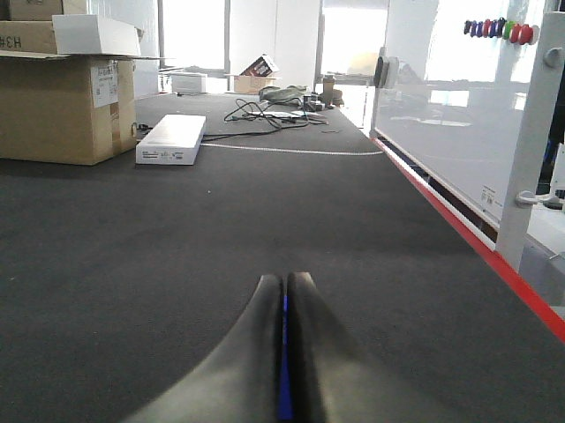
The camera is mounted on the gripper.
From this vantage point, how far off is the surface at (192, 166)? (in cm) The surface at (192, 166) sits about 108.1 cm away.
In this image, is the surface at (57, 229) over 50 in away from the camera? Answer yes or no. no
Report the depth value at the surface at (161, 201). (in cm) Looks like 82.3 cm.
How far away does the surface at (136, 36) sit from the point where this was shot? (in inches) The camera is 44.4 in from the surface at (136, 36).
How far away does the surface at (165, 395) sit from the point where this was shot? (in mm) Somewhere near 73 mm.
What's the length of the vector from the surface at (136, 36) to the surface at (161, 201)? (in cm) Close to 54.0 cm.
